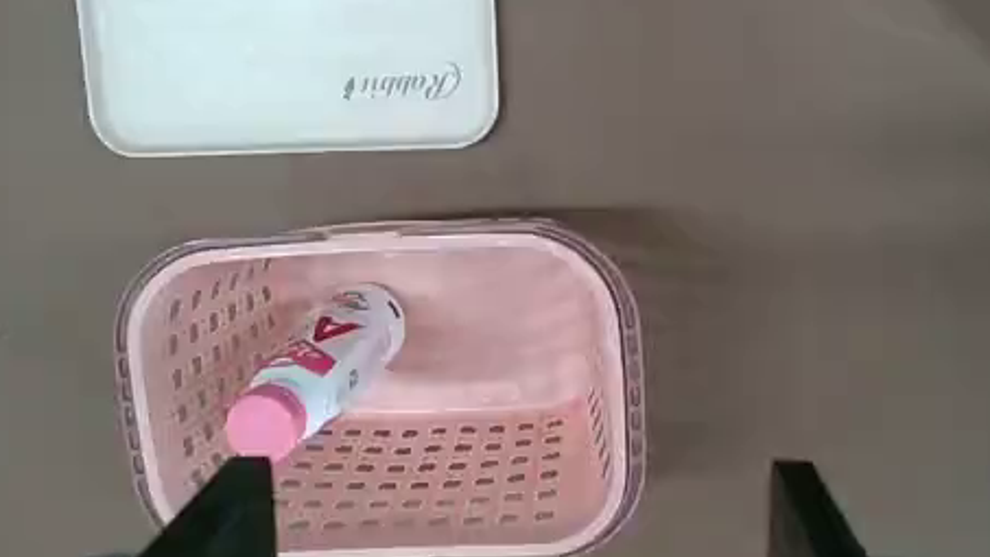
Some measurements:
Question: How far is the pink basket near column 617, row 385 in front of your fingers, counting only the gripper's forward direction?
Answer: approximately 0.305 m

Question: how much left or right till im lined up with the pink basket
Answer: right by 0.028 m

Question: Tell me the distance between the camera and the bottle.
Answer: approximately 0.496 m

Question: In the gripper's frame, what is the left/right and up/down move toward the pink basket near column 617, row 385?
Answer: right by 0.028 m, down by 0.093 m

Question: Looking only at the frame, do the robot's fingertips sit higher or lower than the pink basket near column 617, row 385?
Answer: lower

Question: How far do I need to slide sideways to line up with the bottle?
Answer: left by 0.146 m

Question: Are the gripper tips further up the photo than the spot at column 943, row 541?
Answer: yes

